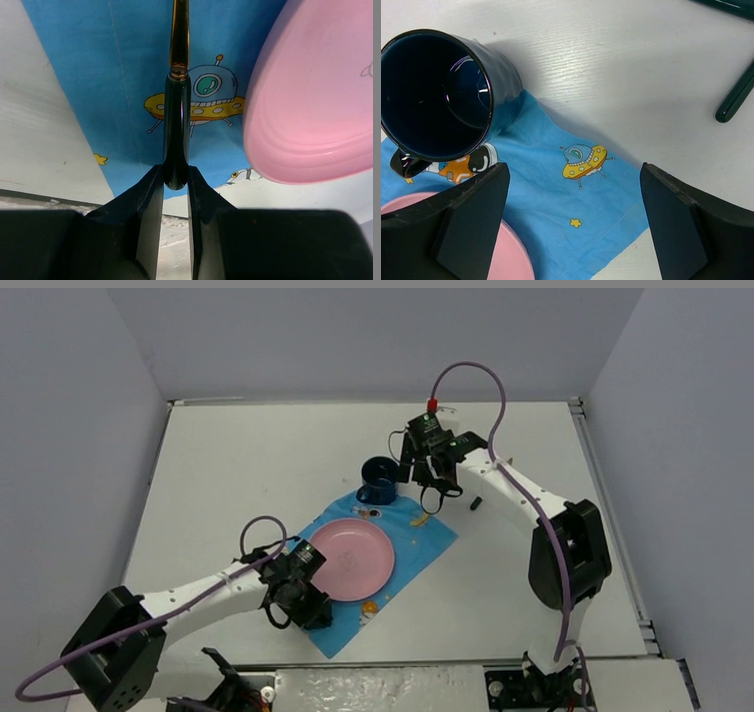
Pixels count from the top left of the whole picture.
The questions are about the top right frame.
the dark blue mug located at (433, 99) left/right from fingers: 126 mm to the left.
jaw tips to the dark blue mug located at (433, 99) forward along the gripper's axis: 95 mm.
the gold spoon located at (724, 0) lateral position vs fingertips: 123 mm to the right.
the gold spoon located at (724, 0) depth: 216 mm.
